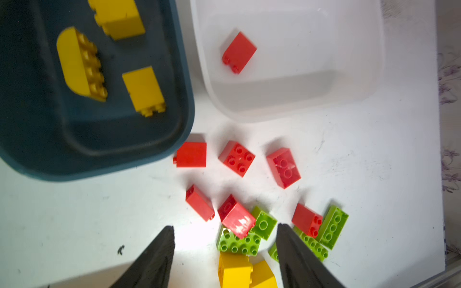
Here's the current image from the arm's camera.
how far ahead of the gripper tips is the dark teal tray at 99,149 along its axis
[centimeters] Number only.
11.0

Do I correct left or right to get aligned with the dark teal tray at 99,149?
left

